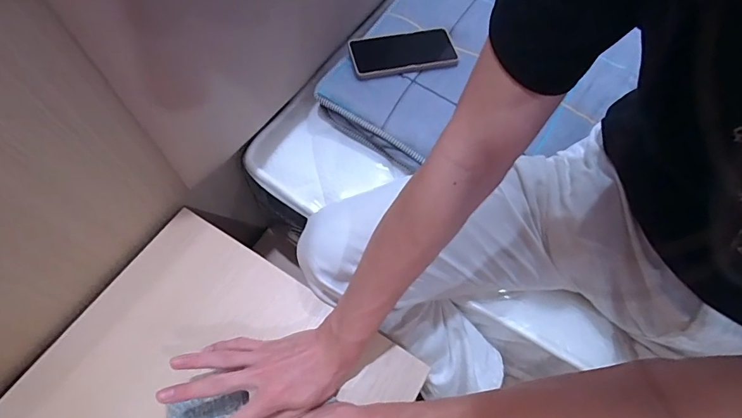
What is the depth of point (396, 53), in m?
0.67
